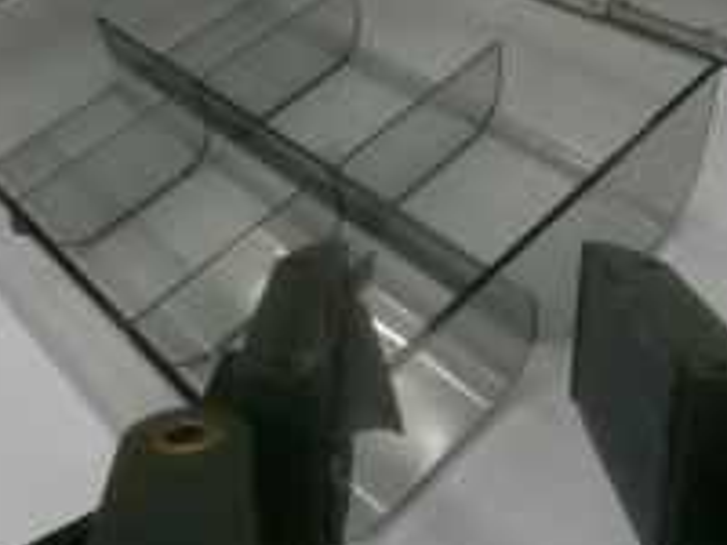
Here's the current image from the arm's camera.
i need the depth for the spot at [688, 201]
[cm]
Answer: 19.3 cm
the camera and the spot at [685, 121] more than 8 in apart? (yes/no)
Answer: No
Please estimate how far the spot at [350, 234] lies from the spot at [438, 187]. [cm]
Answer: 2.8 cm
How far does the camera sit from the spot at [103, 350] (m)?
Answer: 0.200 m
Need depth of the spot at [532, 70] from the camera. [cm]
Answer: 20.9 cm
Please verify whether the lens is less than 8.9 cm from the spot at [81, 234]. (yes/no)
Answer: No
